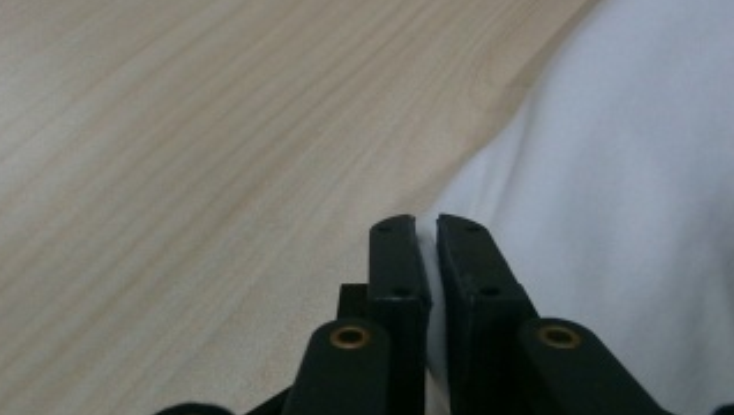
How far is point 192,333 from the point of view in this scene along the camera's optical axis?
0.138 metres

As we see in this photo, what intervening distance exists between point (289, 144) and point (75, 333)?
0.272 ft

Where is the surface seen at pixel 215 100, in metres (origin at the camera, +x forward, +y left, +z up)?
(0.177, 0.052, 0.037)

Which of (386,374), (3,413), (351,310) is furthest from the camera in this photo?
(3,413)

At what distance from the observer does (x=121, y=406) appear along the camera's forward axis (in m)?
0.129

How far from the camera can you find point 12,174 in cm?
16.3

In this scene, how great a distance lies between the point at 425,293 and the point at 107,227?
11.5 cm

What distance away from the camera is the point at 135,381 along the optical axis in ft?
0.432

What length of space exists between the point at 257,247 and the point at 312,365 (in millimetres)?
88

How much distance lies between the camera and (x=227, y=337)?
13.7cm

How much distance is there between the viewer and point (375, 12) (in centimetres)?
19.7

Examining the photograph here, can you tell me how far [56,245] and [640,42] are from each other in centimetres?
20.7

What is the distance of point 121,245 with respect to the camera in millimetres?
151

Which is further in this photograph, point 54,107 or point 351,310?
point 54,107

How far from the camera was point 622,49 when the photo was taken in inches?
6.98

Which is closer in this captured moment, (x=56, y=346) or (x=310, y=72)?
(x=56, y=346)

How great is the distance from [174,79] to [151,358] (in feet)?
0.324

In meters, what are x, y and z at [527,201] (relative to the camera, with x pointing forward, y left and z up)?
(0.140, -0.046, 0.002)

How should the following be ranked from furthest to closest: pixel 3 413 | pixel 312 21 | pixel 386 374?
pixel 312 21 → pixel 3 413 → pixel 386 374

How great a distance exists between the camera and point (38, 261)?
14.9 centimetres

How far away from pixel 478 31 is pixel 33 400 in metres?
0.184

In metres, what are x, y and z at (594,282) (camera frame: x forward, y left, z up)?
(0.125, -0.058, -0.019)
